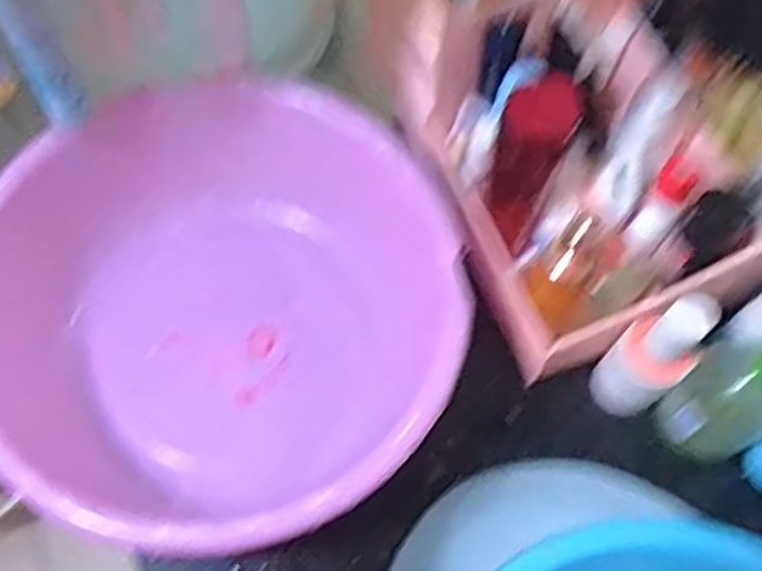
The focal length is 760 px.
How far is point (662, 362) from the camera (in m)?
0.519
